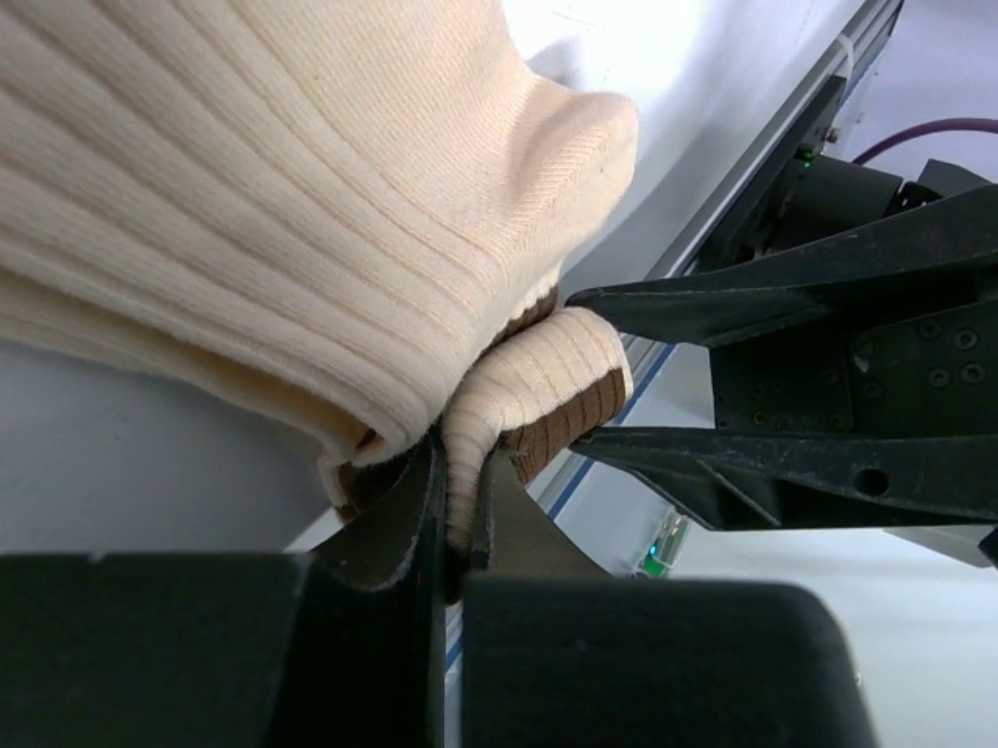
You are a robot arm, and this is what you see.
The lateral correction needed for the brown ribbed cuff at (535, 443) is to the right.
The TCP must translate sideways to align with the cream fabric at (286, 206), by 2.3 cm to the left.
